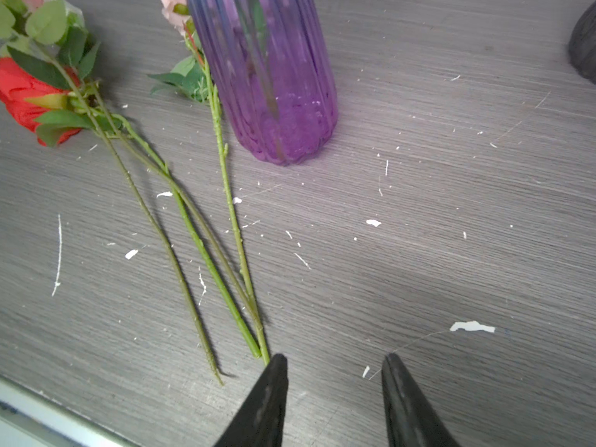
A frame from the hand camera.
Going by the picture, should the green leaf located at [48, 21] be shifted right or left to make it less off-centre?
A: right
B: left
A
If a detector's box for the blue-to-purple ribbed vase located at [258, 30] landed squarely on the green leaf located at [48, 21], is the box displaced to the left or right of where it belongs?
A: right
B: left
B
